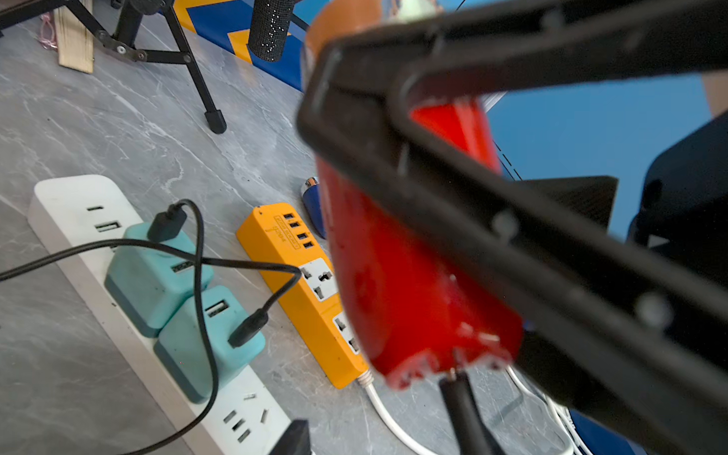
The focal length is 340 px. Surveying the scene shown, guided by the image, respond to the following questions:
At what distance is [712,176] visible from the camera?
0.067 m

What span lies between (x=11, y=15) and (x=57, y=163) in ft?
0.341

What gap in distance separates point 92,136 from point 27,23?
11.0 cm

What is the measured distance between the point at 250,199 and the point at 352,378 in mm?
189

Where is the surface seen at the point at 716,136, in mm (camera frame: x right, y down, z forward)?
(77, -19, 69)

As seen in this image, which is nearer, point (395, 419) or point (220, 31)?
point (395, 419)

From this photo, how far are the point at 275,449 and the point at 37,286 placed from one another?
7.71 inches

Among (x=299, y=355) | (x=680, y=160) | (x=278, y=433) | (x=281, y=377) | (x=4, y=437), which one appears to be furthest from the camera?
(x=299, y=355)

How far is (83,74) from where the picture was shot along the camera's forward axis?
0.991 ft

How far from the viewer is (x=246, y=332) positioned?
0.163 metres

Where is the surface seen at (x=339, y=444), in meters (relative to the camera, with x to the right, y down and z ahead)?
(-0.018, 0.153, 0.247)

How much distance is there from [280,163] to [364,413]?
0.277 metres

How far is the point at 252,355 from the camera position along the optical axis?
0.560ft

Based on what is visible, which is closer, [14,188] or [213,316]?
[213,316]

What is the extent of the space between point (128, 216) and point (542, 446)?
52.5 centimetres

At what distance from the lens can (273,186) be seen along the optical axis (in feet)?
1.247

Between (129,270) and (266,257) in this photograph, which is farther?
(266,257)

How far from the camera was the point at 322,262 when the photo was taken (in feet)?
1.015

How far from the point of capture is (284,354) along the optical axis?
264mm

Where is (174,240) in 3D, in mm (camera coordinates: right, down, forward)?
(-95, 7, 177)

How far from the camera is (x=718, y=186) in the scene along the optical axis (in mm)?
64

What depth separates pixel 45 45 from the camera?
0.956 feet

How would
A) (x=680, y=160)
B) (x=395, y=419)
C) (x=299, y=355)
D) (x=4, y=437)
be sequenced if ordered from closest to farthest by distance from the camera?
(x=680, y=160)
(x=4, y=437)
(x=299, y=355)
(x=395, y=419)
